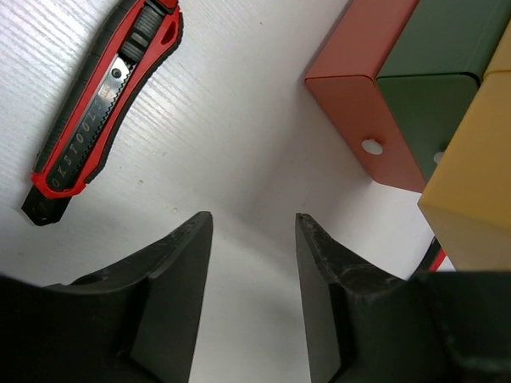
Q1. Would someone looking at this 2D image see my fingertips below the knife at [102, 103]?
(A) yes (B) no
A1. A

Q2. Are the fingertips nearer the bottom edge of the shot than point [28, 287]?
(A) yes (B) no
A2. B

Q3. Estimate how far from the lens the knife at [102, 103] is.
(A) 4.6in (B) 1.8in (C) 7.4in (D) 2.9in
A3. C

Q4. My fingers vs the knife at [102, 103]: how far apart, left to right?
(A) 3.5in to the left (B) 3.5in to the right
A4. A

